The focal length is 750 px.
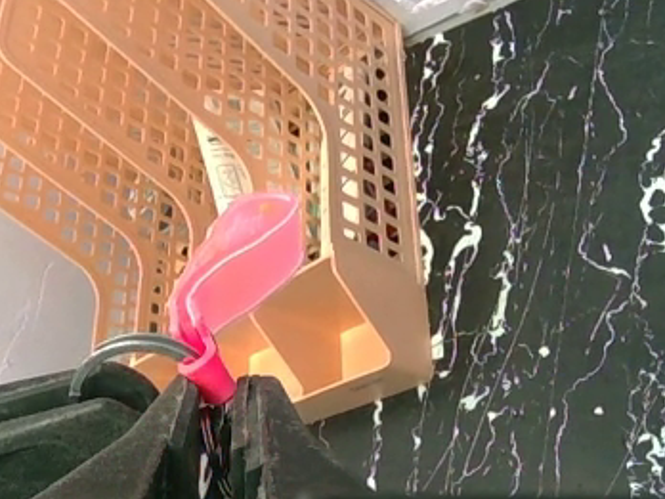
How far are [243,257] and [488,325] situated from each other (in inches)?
12.97

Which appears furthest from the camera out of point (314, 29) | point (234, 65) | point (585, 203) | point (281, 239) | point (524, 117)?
point (234, 65)

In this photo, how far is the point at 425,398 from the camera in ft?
1.61

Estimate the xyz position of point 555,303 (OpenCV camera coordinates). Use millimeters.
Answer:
(128, 32, 447)

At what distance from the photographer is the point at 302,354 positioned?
53.0cm

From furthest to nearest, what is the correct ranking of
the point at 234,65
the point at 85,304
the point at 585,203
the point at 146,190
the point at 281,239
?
the point at 85,304 → the point at 146,190 → the point at 234,65 → the point at 585,203 → the point at 281,239

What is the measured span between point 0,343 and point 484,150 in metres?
0.52

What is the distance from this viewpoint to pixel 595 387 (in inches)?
16.16

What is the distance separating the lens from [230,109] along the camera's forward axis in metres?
0.58

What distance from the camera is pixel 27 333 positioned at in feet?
2.49

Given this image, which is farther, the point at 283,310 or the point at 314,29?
the point at 314,29

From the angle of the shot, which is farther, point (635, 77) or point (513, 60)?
point (513, 60)

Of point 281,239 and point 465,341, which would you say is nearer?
point 281,239

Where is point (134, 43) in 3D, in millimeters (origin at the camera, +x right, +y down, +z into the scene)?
(-141, -146, 534)

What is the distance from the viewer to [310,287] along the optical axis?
50.3 cm

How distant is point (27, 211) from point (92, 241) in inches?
2.69

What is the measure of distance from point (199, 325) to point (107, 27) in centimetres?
42.9

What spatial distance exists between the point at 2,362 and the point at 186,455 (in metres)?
0.71

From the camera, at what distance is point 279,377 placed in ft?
1.88

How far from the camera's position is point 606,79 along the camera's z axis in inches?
18.76

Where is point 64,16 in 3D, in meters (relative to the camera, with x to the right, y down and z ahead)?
(-0.217, -0.188, 0.602)

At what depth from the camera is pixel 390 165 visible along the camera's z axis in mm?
567

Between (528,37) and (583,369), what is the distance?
0.24 m
